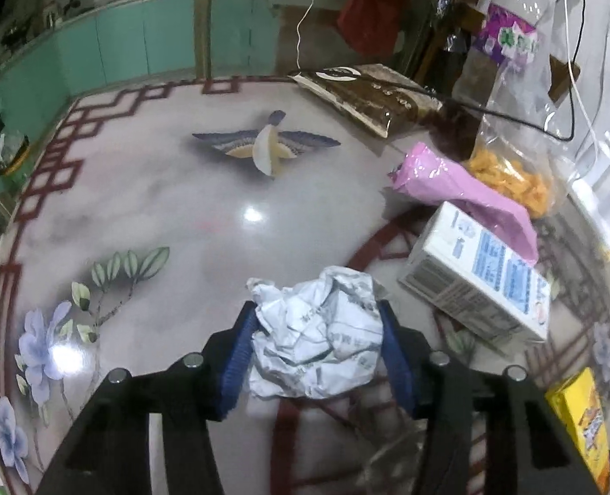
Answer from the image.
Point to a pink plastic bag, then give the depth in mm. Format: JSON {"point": [466, 190], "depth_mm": 159}
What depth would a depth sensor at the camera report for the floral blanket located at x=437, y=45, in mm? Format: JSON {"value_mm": null}
